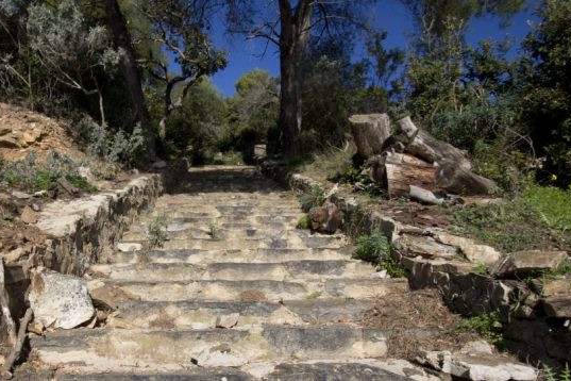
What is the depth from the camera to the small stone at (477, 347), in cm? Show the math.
Opposite edges: (459, 348), (493, 350)
True size parallel to the image plane ≈ 22.5 cm
Size in pixels = √((493 − 459)² + (350 − 348)²) = 34 px
Focal length ≈ 440 px
Distance from the camera = focal length × true size / size in pixels = 440 × 22.5 / 34 = 291.2 cm
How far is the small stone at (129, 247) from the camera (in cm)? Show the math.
Opposite edges: (116, 247), (142, 247)
True size parallel to the image plane ≈ 31.0 cm
Size in pixels = 142 − 116 = 26 px
Distance from the camera = focal length × true size / size in pixels = 440 × 31.0 / 26 = 524.6 cm
